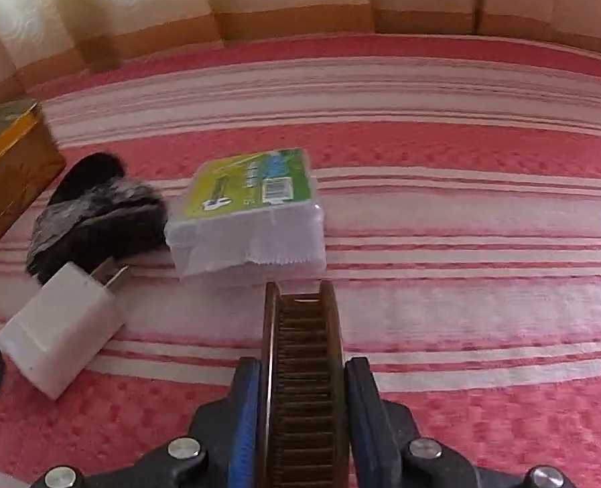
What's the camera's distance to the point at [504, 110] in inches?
9.9 in
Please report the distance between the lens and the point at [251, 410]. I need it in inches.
3.7 in
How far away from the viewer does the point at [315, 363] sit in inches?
4.6 in
